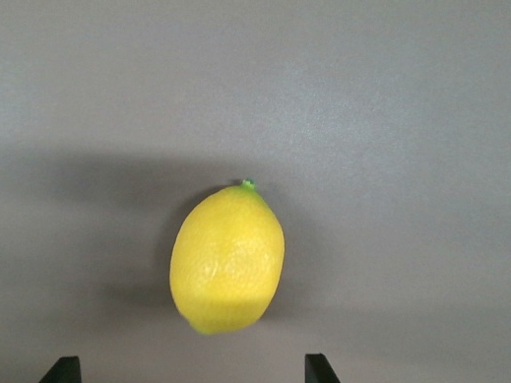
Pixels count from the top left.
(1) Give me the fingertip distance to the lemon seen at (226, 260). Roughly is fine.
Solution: 0.06 m
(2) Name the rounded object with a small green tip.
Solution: A lemon
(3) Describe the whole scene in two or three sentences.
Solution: A single yellow lemon with a green tip lies on a plain grey surface, casting soft shadows around it. Two dark gripper tips poke in at the bottom edge of the view.
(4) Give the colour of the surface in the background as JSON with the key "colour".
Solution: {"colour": "grey"}
